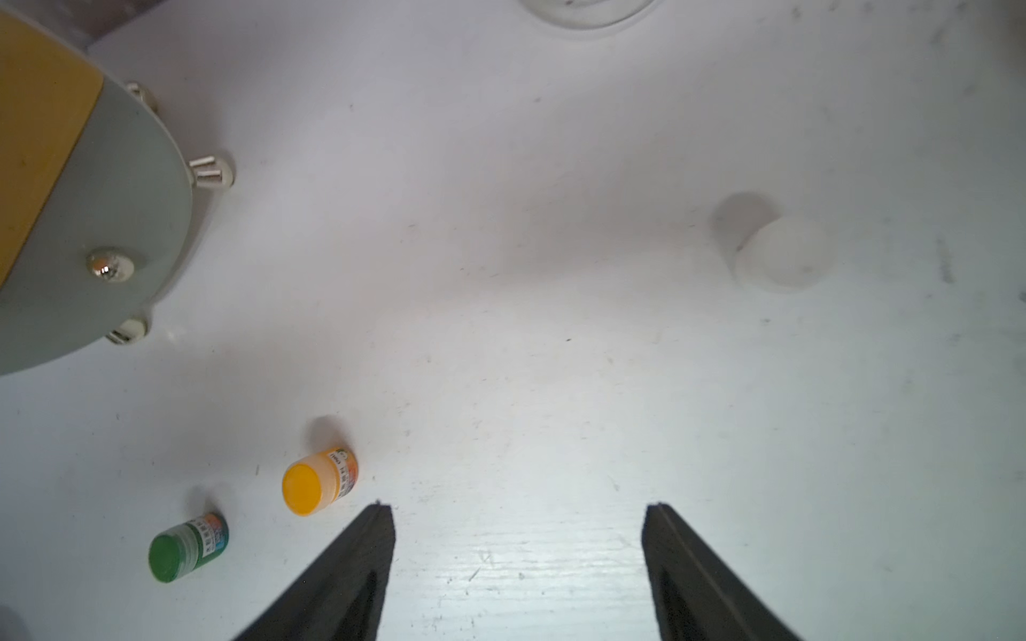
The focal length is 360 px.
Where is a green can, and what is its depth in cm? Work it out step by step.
Position in the image: (187, 546)
Edge pixels: (178, 525), (198, 566)
Size in pixels = sqrt((198 - 178)^2 + (566 - 525)^2) = 46 px
Physical size: about 3.2 cm
Depth = focal length * physical size / size in pixels = 360 * 3.2 / 46 = 25.0 cm
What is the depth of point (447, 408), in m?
0.24
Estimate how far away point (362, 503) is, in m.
0.26
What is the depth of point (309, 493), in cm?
23.0
